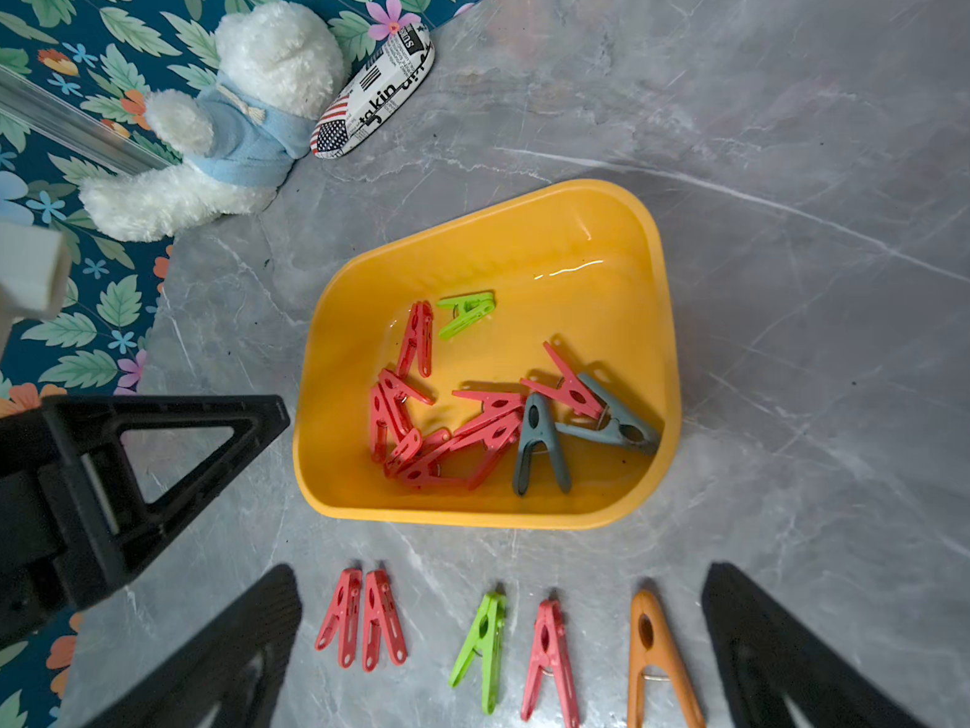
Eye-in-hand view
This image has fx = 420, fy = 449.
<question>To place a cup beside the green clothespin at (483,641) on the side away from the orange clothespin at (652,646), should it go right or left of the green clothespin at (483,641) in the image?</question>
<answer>left</answer>
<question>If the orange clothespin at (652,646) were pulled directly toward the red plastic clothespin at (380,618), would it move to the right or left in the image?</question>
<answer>left</answer>
